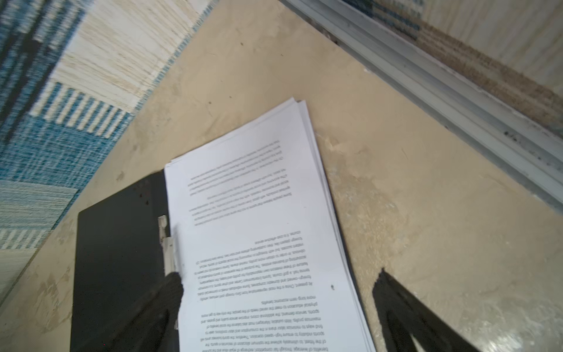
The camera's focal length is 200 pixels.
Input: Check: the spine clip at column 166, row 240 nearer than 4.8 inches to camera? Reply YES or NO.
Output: NO
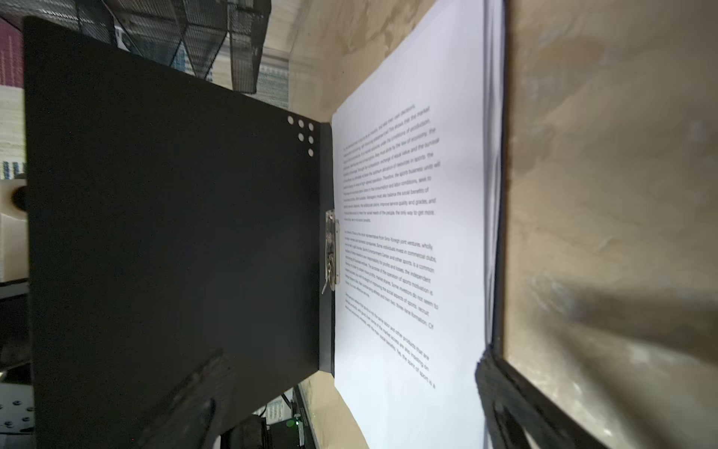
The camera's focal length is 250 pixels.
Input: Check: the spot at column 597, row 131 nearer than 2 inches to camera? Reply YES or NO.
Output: NO
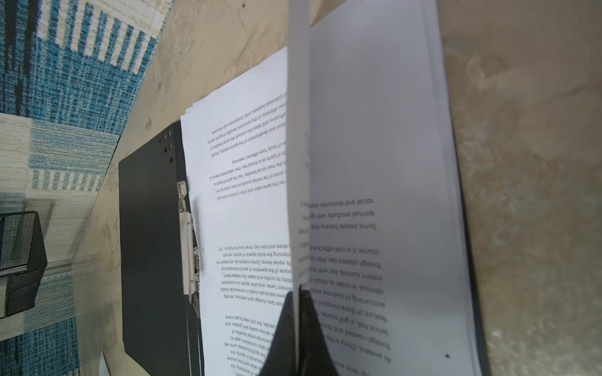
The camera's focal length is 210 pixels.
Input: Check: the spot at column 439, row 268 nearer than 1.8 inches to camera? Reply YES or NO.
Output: NO
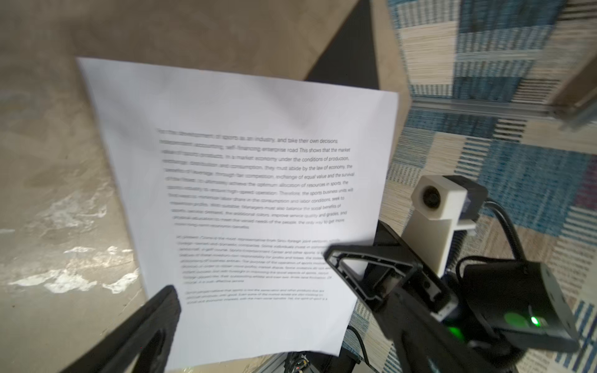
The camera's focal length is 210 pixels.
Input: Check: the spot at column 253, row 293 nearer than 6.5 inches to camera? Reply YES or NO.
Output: NO
